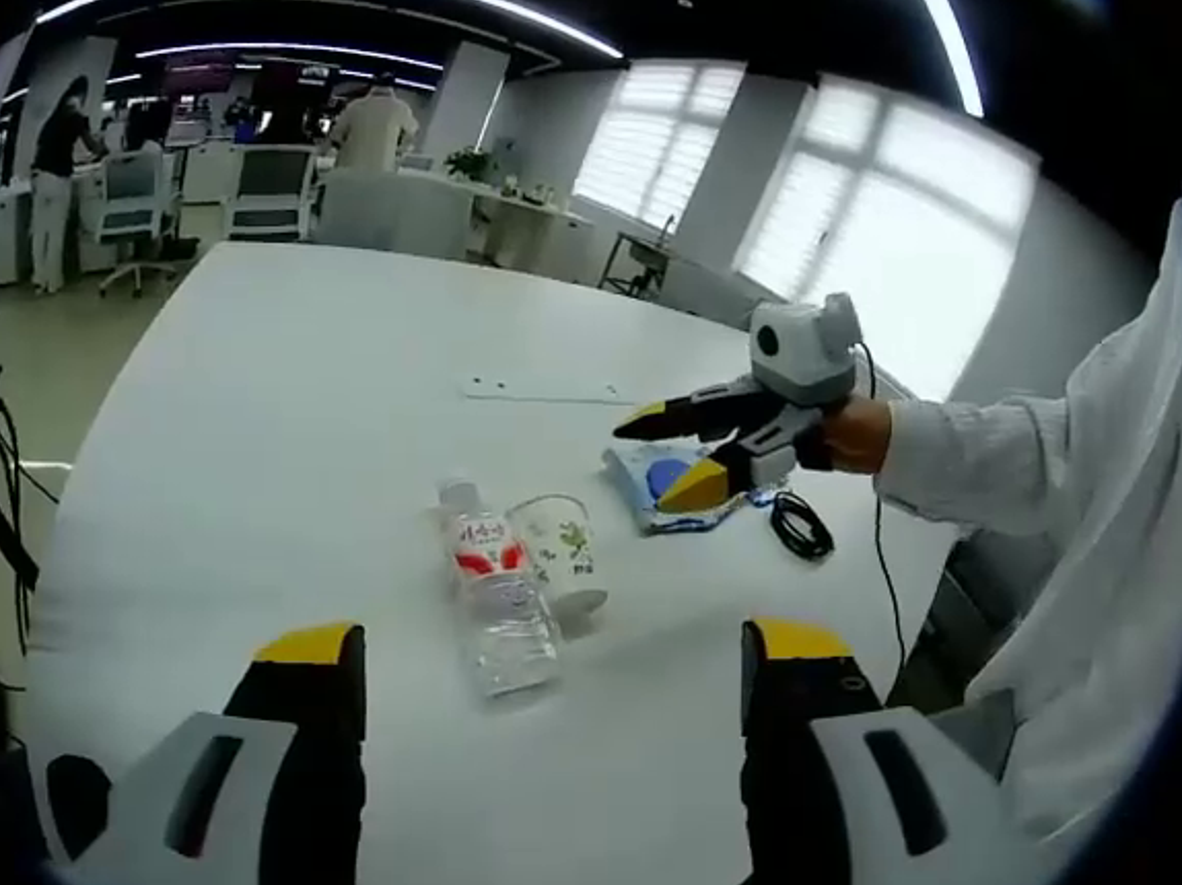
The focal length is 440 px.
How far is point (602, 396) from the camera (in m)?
0.66
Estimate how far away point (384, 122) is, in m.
1.88
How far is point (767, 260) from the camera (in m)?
2.51
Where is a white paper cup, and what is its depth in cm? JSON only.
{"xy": [552, 525], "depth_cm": 31.6}
